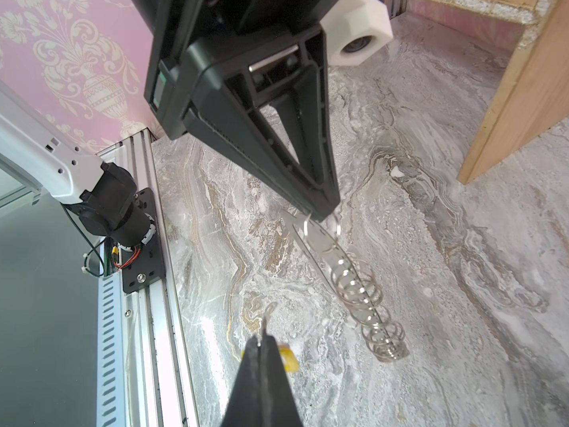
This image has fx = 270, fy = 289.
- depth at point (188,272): 16.5 inches.
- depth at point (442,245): 14.7 inches.
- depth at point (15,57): 17.8 inches.
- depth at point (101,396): 13.6 inches.
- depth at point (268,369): 3.1 inches.
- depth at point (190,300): 15.5 inches.
